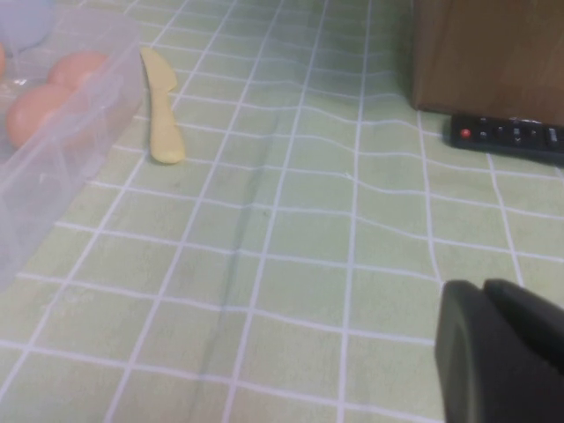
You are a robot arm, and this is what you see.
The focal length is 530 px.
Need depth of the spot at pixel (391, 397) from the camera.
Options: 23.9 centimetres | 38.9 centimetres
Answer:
23.9 centimetres
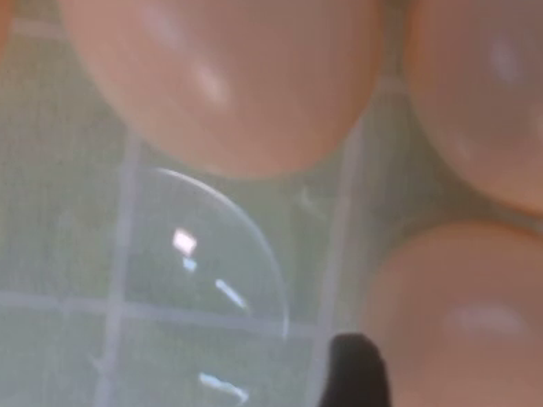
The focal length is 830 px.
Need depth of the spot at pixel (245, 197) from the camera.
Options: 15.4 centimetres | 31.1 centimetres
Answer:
15.4 centimetres
